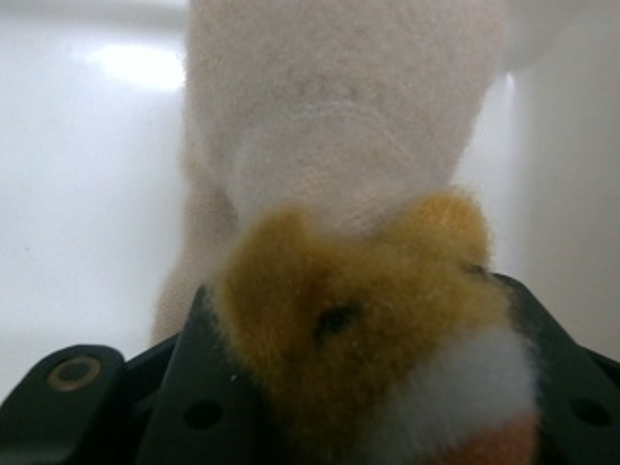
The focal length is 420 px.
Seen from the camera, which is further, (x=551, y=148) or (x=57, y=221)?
(x=551, y=148)

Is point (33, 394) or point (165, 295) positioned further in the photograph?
point (165, 295)

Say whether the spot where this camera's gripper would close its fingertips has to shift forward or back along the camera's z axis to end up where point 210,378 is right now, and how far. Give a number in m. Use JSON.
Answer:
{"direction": "back", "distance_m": 0.048}

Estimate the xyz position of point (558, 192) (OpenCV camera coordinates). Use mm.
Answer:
(93, -15, 156)

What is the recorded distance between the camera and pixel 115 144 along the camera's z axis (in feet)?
0.435

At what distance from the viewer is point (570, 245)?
0.156 m

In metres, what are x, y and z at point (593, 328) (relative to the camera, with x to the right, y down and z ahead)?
(0.107, 0.036, 0.157)

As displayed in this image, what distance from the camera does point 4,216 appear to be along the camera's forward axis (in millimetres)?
126

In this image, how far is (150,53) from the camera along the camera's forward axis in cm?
13.5

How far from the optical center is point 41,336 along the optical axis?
0.128 m

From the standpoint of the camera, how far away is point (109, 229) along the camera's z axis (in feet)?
0.432

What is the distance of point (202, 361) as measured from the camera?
68 mm

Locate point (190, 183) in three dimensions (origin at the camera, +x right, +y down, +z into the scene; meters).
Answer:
(-0.039, -0.016, 0.136)

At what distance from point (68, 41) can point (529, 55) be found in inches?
6.26

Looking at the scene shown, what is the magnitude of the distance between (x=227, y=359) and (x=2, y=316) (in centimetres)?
9.8

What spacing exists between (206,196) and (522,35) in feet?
0.423

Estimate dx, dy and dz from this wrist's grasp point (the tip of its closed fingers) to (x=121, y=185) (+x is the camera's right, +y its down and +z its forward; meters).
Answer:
(-0.069, -0.017, 0.021)

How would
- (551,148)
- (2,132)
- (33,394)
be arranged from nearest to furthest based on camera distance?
(33,394) → (2,132) → (551,148)

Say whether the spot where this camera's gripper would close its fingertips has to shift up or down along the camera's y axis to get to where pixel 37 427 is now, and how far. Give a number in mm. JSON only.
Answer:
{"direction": "down", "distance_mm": 24}

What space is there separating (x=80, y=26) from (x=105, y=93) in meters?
0.022

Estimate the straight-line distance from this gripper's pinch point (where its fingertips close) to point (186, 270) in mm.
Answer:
55

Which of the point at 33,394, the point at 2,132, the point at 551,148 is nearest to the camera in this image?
the point at 33,394

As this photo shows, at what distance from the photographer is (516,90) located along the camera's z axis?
0.505 ft

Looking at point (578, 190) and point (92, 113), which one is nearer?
point (92, 113)

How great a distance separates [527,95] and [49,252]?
17.2 centimetres

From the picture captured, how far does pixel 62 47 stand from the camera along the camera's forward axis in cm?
13.0
